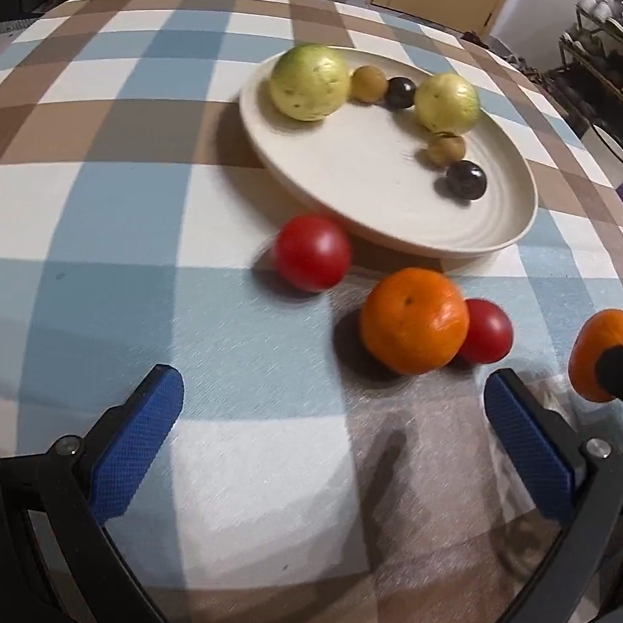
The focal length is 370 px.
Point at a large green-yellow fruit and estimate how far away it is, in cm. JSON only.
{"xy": [308, 83], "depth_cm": 18.4}
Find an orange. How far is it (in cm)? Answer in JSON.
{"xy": [414, 318], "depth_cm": 12.5}
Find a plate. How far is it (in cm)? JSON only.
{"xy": [351, 166], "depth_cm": 20.8}
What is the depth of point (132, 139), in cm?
17.9
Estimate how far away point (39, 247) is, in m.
0.13
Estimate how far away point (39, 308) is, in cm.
11.5
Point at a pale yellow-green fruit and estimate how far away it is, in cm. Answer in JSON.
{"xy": [447, 102], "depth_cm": 22.0}
